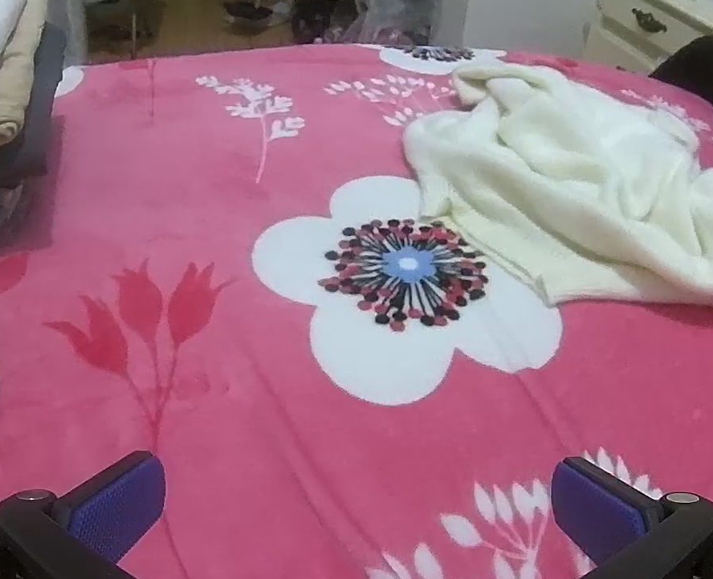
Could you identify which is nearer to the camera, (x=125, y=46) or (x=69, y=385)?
(x=69, y=385)

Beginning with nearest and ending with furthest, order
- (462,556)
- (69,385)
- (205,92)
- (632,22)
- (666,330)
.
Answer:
(462,556) < (69,385) < (666,330) < (205,92) < (632,22)

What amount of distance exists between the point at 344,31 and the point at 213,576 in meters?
2.064

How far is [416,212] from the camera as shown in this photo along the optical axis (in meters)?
0.521

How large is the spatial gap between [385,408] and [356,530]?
3.31 inches

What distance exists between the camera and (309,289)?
1.427 ft

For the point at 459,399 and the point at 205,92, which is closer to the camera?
the point at 459,399

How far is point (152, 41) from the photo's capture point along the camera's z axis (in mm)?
2100

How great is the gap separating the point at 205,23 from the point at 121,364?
7.425ft

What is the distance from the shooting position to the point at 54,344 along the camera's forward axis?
37.6cm

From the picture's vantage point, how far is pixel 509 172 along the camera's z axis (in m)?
0.501

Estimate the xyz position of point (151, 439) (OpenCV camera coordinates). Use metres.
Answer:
(-0.120, 0.087, 0.329)

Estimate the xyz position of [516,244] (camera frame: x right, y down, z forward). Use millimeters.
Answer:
(132, -38, 484)

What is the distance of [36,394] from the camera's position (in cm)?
34.3

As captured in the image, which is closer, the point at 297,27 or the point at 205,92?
the point at 205,92

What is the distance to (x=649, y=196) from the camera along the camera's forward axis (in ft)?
1.658

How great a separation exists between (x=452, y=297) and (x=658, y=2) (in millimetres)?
1351

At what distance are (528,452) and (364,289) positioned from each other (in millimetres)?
168

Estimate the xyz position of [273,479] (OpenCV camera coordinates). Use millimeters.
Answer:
(-46, 104, 317)

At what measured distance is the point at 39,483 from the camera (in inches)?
11.66

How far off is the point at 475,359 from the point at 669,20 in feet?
4.451

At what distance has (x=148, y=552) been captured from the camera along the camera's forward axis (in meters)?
0.276

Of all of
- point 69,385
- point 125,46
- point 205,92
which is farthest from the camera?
point 125,46
